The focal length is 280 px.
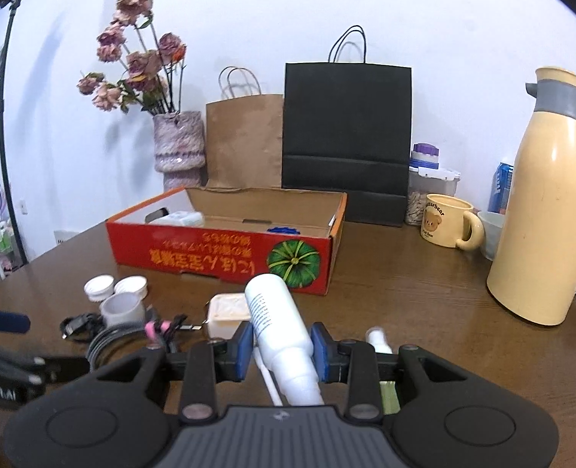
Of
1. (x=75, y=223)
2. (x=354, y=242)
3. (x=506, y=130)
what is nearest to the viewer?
(x=354, y=242)

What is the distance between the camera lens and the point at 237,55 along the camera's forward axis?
2.037 ft

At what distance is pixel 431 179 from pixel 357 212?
0.554ft

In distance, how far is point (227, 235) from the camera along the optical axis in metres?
0.315

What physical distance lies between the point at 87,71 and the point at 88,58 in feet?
0.195

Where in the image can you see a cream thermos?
(544, 215)

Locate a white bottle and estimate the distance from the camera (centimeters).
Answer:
[277,325], 13.0 centimeters

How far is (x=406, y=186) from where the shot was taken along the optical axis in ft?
1.712

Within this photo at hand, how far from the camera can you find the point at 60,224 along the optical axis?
1.035 meters

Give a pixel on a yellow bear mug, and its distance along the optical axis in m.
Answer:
[449,226], 0.443 m

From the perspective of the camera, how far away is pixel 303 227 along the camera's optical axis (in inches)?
20.83

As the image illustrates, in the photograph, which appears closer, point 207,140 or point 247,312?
point 247,312

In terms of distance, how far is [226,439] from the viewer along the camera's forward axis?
43 mm

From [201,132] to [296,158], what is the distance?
0.941ft

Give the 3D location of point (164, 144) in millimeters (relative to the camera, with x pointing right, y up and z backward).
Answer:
(-294, 222, -615)

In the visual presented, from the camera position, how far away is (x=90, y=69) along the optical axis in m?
0.726

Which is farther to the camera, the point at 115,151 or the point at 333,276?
the point at 115,151

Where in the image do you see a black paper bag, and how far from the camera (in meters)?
[346, 139], 0.528 meters

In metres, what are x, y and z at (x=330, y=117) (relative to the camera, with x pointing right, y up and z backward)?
(0.084, 0.231, -0.523)

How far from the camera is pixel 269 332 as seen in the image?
0.421ft

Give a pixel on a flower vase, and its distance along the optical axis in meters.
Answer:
(178, 146), 0.620 meters

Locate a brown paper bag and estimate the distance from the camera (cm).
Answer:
(243, 139), 63.0 cm

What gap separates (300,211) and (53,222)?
50.84 inches
